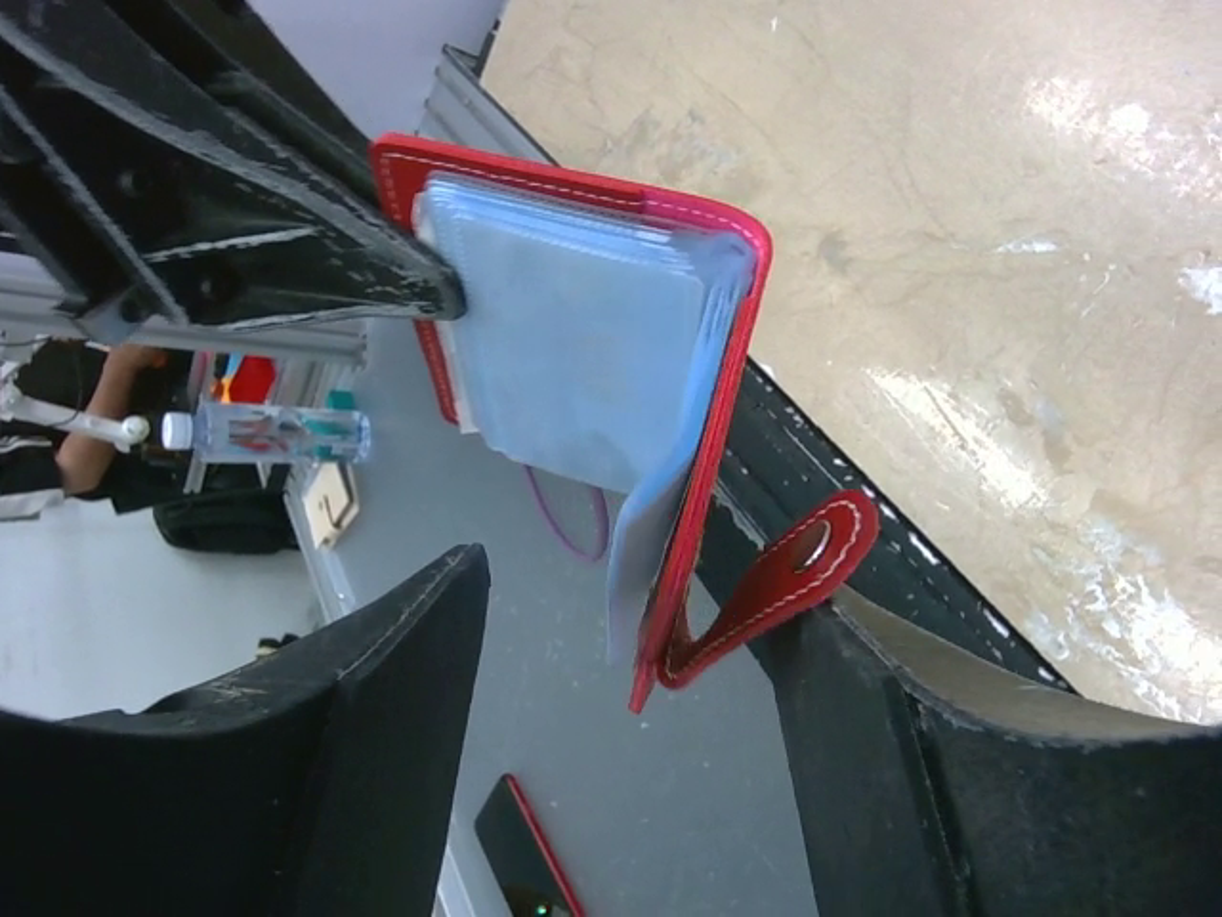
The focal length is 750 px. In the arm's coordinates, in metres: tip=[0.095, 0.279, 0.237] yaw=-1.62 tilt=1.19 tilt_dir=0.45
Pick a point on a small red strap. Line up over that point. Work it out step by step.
Small red strap: pixel (808, 564)
Going straight down, the gripper lands at: (1053, 544)
Error right in the image ≈ 0.046 m, ignoring height (the point only appears left of the landing spot because of the viewpoint)
Error up in the image ≈ 0.001 m
Image right, in the arm's axes = (cos(yaw), sin(yaw)) = (cos(-1.62), sin(-1.62)) = (-0.049, -0.999)
Image up, in the arm's axes = (-sin(yaw), cos(yaw)) = (0.999, -0.049)
Move = error right · image right + error up · image up = 0.046 · (-0.049, -0.999) + 0.001 · (0.999, -0.049) = (-0.001, -0.046) m
Goal = tip + move = (0.095, 0.279) + (-0.001, -0.046) = (0.094, 0.233) m
Length of the move = √((-0.001)² + (-0.046)²) = 0.046 m
Lined up before the move (within 0.02 m)? 0.046 ≥ 0.02, so no
